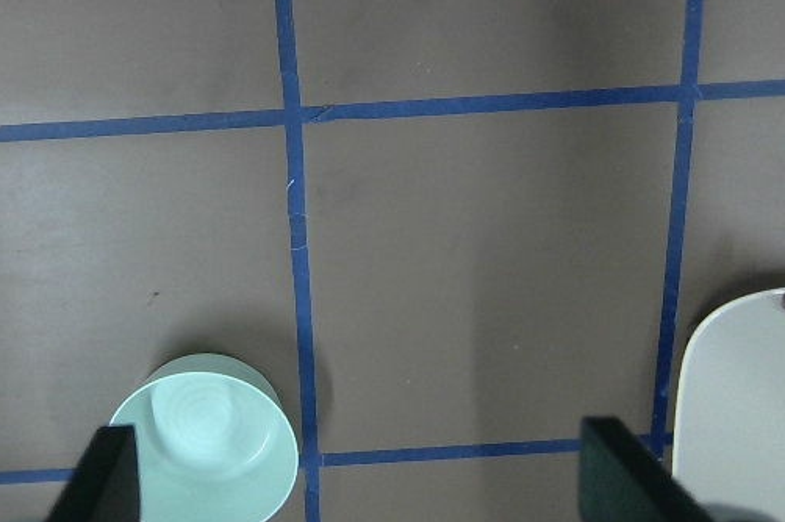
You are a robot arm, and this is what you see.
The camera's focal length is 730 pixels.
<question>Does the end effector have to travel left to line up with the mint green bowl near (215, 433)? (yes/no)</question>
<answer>yes</answer>
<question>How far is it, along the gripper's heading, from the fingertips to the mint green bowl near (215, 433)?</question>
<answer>approx. 309 millimetres</answer>
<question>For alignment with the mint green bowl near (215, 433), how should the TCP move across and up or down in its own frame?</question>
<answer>70 millimetres to the left; 150 millimetres down</answer>
